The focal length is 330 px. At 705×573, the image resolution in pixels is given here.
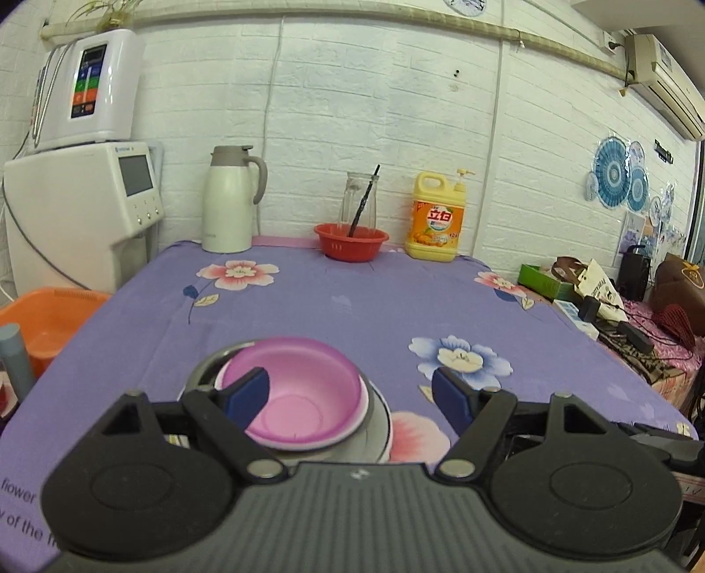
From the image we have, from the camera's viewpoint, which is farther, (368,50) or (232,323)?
(368,50)

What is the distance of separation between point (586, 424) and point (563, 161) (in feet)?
4.049

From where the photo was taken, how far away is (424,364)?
0.403 meters

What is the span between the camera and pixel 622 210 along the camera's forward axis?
1117 mm

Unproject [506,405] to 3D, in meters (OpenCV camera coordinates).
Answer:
(0.043, 0.034, 0.088)

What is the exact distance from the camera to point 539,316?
59.1 cm

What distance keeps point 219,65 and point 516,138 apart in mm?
924

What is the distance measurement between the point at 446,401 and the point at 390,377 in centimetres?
24.9

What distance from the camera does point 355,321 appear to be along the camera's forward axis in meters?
0.490

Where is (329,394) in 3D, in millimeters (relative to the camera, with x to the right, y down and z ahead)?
(-26, 78, 246)

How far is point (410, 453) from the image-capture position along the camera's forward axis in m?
0.264

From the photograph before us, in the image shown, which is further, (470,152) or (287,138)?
(470,152)

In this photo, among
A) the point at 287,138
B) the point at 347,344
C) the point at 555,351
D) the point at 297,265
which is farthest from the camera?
the point at 287,138

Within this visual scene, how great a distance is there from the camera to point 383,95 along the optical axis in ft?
2.593

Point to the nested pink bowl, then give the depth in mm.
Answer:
(298, 392), 254 mm

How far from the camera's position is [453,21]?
0.680 metres

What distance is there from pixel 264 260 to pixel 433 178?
0.484 meters

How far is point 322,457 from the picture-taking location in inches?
7.44
